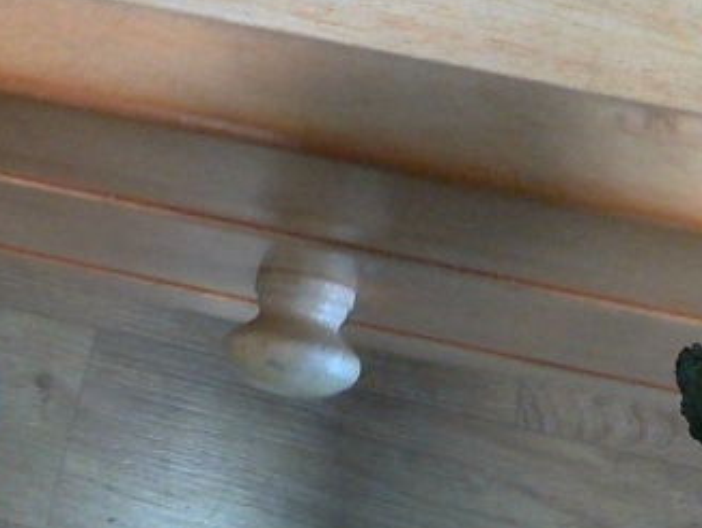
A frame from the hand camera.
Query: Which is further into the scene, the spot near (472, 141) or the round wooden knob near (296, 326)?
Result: the round wooden knob
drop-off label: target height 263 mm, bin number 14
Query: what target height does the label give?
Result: the label gives a target height of 263 mm.
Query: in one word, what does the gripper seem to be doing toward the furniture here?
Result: reaching
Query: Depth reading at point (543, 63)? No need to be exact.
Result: about 21 centimeters
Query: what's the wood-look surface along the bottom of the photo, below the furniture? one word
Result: floor
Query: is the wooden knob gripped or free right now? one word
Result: free
